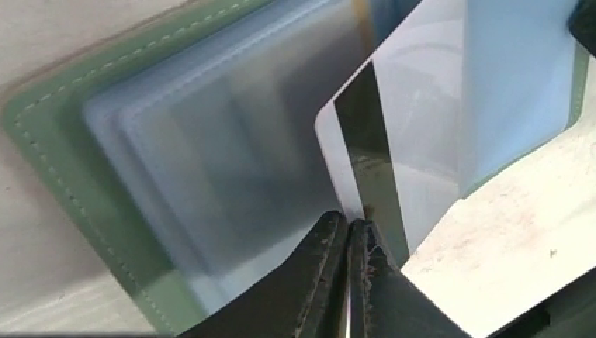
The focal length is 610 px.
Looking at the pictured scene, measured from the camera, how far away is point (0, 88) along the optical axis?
0.373 ft

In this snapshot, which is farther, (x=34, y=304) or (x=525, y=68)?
(x=525, y=68)

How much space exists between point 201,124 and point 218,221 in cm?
2.6

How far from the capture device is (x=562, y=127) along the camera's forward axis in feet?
0.700

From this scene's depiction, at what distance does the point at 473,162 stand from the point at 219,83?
0.095 m

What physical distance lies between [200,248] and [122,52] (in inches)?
1.92

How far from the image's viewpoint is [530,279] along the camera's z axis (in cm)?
27.9

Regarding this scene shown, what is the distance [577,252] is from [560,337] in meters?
0.076

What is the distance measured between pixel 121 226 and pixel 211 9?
52 mm

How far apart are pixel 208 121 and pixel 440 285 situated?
141 mm

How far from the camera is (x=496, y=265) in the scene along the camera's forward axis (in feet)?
0.827

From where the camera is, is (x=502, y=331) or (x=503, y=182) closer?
(x=503, y=182)

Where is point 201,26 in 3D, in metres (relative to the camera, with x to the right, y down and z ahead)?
(-0.019, -0.029, 0.124)

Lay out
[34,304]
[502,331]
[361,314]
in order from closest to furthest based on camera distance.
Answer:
[361,314]
[34,304]
[502,331]

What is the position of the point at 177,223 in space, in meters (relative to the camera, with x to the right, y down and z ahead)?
(-0.026, 0.012, 0.138)

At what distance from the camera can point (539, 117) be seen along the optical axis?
196mm

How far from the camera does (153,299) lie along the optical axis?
15.6cm

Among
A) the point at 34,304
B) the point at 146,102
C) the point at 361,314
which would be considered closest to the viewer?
the point at 361,314

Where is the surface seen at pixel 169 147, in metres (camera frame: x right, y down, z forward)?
(-0.025, -0.004, 0.127)

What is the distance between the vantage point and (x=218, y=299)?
0.519 feet

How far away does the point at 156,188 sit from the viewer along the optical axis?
0.428ft

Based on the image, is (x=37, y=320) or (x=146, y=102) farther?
(x=37, y=320)

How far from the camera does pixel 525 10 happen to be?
163mm
